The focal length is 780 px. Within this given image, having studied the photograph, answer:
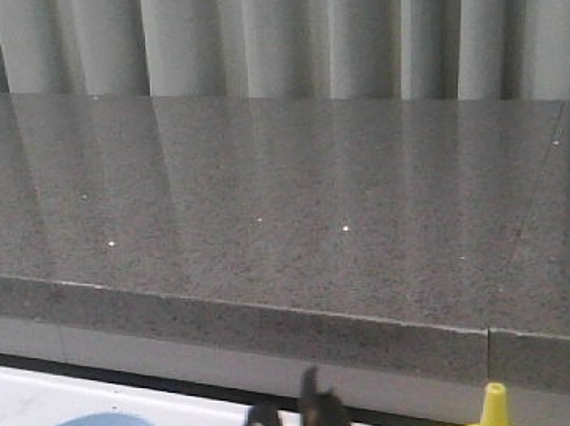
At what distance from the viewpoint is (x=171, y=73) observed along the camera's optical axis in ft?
4.185

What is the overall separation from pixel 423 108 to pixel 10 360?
0.638 metres

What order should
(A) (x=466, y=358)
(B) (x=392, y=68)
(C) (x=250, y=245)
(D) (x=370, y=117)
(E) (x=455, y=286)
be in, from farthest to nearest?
(B) (x=392, y=68) > (D) (x=370, y=117) > (C) (x=250, y=245) > (E) (x=455, y=286) > (A) (x=466, y=358)

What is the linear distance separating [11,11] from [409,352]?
1049mm

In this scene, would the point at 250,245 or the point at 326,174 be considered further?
the point at 326,174

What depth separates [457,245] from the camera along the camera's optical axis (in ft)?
2.092

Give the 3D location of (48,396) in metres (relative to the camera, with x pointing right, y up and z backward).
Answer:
(-0.199, -0.154, -0.648)

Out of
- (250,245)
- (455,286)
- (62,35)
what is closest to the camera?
(455,286)

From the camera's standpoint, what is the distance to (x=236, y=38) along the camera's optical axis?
1229 mm

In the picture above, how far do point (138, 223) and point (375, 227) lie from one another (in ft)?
0.749

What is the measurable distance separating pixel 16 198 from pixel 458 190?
18.42 inches

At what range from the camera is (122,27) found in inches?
51.08

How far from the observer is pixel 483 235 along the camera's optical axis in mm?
654

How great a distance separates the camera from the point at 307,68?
1230 millimetres

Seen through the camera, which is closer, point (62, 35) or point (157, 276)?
point (157, 276)

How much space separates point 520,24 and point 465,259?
22.82 inches

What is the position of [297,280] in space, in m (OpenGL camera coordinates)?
(0.010, -0.052, -0.601)

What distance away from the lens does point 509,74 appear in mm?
1111

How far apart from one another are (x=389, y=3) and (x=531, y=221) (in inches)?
22.01

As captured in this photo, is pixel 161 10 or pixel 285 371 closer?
pixel 285 371

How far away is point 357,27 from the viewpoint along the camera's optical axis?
1141 millimetres

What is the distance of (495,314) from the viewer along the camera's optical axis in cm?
52.7

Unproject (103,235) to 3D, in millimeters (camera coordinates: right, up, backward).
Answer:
(-169, -21, -722)
